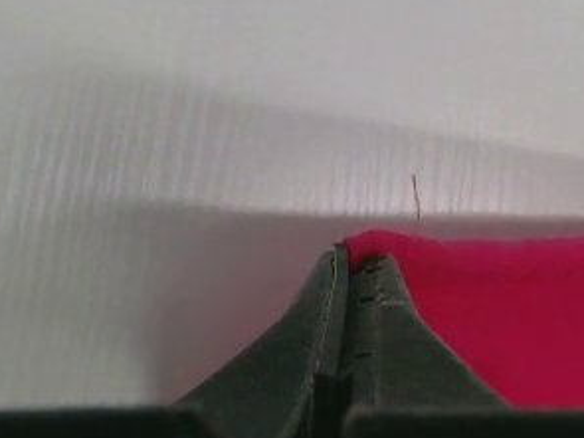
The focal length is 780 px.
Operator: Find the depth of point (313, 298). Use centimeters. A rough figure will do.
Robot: Approx. 12 centimeters
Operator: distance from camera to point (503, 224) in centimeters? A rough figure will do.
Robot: Approx. 23 centimeters
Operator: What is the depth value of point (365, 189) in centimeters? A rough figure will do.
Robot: Approx. 22 centimeters
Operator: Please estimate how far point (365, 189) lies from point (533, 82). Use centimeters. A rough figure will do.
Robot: Approx. 7 centimeters
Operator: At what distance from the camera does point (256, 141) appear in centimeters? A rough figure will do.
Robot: Approx. 21 centimeters
